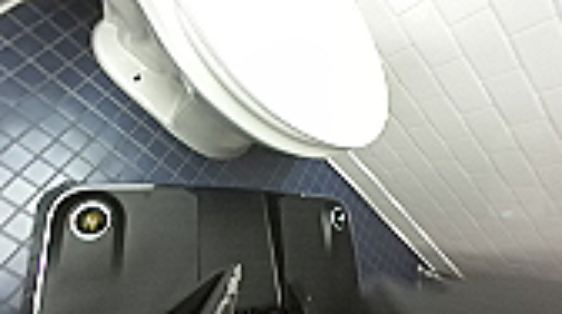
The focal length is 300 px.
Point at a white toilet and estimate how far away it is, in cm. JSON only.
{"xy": [249, 71], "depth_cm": 46.8}
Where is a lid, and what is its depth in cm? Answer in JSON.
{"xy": [289, 48], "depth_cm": 53.6}
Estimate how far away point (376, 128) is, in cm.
59.8
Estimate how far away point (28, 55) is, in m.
0.689
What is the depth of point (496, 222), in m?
1.043
